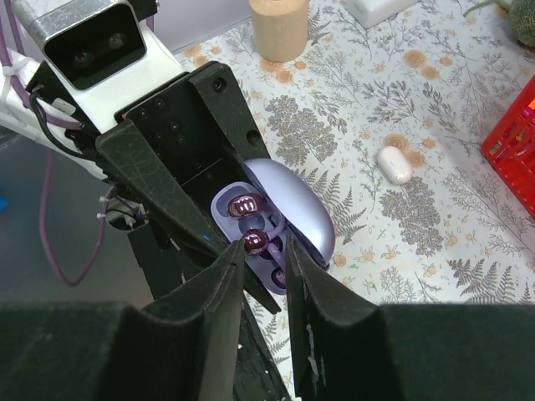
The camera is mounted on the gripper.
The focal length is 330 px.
Q: distance left right from fingers to the lavender charging case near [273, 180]? (Unit: cm) Answer in JSON. Count right as positive.
A: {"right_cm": 0.4}
Q: How much distance separates the camera from the glossy purple earbud near [244, 205]? (Unit: cm) Answer in JSON.
A: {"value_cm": 16.0}
Q: Let me know the depth of the lavender charging case. (Unit: cm) Answer in JSON.
A: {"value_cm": 14.9}
Q: How should I move, left or right, to get my gripper in line with the glossy purple earbud near [244, 205]? Answer in JSON.
A: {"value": "left"}
